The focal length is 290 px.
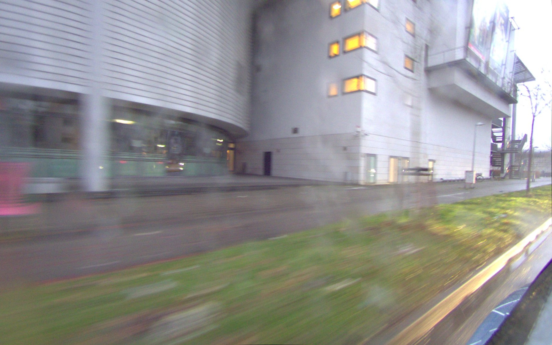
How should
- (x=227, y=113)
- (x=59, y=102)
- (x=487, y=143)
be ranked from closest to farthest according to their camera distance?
(x=59, y=102), (x=227, y=113), (x=487, y=143)

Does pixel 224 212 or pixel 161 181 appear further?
pixel 161 181

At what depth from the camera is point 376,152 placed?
20.8m

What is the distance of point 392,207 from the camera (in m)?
9.47

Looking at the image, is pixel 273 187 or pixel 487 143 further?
pixel 487 143

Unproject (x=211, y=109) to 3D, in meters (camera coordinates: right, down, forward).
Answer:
(-3.35, -3.17, 15.80)

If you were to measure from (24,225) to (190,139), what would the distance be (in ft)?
74.6

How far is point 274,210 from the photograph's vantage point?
7.99 meters

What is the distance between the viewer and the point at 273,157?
26870 millimetres

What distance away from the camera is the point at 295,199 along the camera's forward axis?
10.6 m

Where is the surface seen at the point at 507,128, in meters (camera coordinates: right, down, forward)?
(38.09, -6.34, 46.17)

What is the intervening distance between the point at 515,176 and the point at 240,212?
60380mm

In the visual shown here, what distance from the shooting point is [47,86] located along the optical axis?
10273mm

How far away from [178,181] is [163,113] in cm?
370

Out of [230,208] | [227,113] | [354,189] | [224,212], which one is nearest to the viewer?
[224,212]

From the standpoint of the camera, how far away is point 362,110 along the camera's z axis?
19.6 metres

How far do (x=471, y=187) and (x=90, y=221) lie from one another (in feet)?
75.1

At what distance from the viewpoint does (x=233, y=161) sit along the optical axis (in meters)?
32.0

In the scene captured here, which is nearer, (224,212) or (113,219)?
(113,219)

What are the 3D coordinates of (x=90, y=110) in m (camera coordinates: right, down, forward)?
(-6.07, -1.88, 9.51)

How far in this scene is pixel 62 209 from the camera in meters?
6.98

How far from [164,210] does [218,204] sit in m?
1.76

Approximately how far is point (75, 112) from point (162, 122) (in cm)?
403
